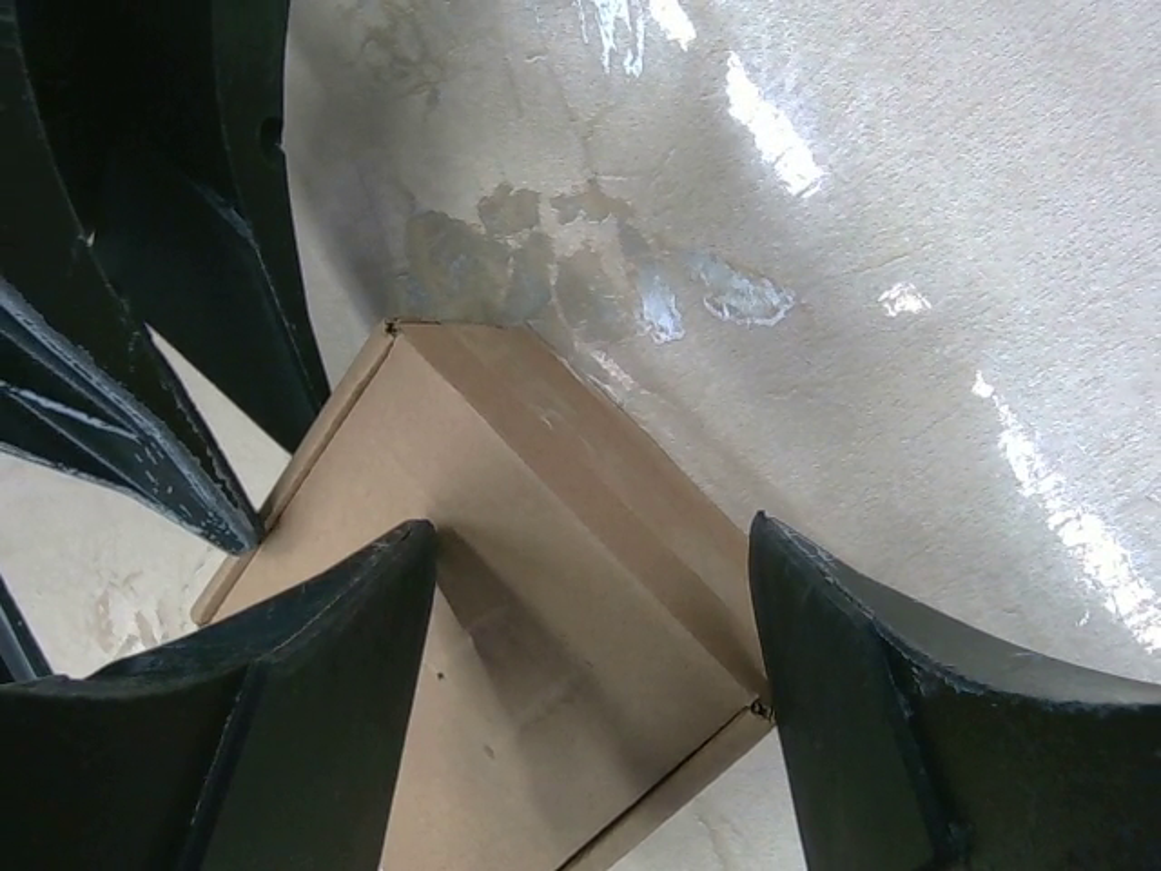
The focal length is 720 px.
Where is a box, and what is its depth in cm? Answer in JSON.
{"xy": [590, 679], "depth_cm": 13.9}
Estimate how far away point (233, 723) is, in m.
0.068
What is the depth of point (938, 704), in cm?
6.6
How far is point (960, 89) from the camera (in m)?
0.157
